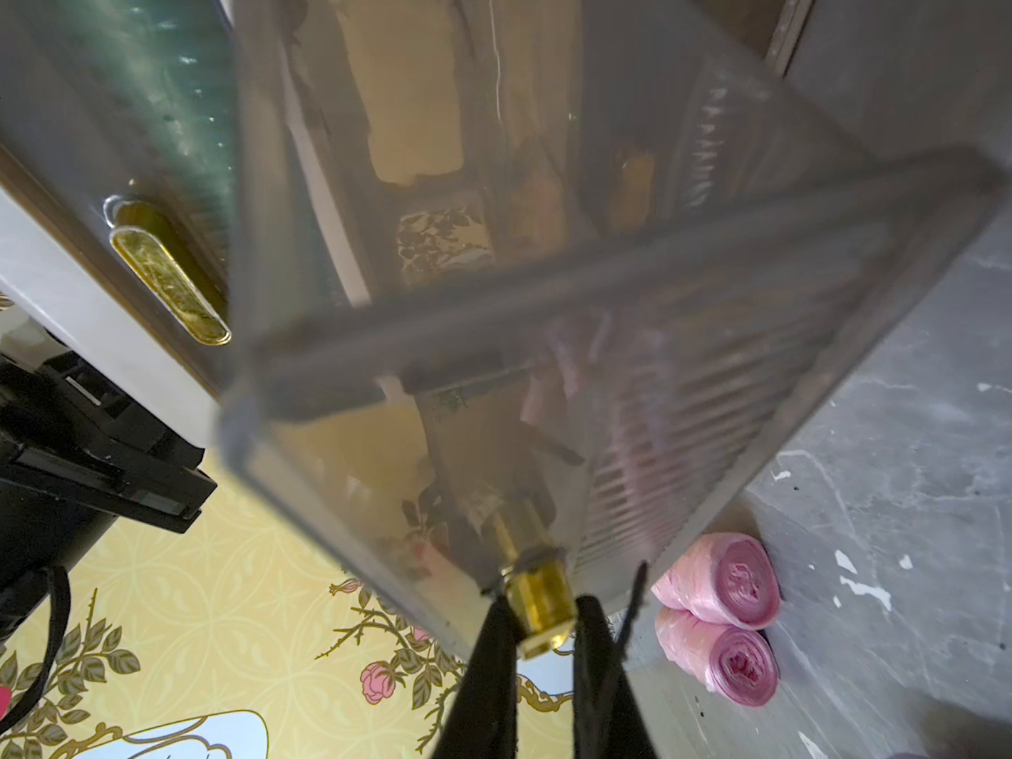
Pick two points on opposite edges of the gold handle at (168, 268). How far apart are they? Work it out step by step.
Actual span ~ 1.8 cm
Edges: (147, 286), (190, 252)
Span in pixels = sqrt((190 - 147)**2 + (286 - 252)**2) = 55 px
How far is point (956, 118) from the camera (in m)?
0.117
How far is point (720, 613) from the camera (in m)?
0.233
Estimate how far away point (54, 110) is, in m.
0.112
